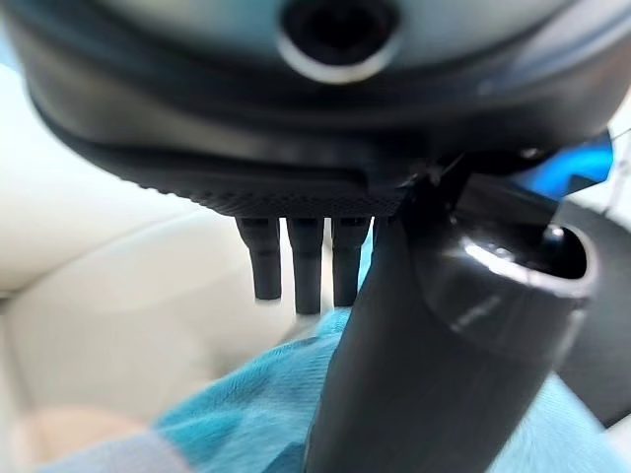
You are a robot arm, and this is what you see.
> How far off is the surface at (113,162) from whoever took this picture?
Maybe 2.4 in.
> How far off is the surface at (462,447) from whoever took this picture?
Maybe 2.9 in.
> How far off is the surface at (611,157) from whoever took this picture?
Maybe 2.5 in.
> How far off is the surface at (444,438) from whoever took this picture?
Maybe 2.9 in.
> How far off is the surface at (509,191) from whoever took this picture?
Maybe 2.6 in.
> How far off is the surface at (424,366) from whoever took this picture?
Maybe 2.7 in.
